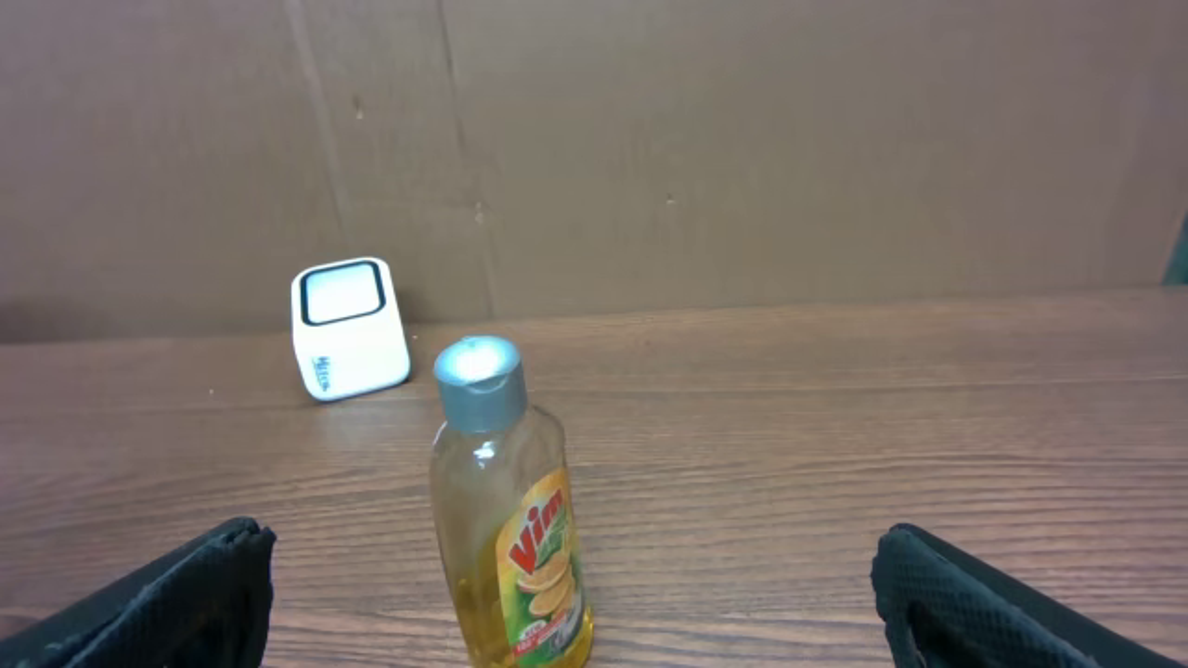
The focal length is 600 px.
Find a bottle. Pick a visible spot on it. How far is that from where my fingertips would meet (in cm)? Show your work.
Where the fingertips would meet: pixel (587, 552), depth ≈ 9.5 cm
Bottle: pixel (496, 466), depth ≈ 21.5 cm
Ahead = object depth - fingertip depth = 21.5 - 9.5 = 12.0 cm
Right of the fingertips ≈ -3.3 cm
Down from the fingertips ≈ 1.4 cm
Total distance = √(ahead² + right² + down²) = √(12.0² + (-3.3)² + 1.4²) = 12.5 cm
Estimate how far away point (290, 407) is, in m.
0.53
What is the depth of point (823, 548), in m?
0.33
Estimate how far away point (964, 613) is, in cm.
7.4
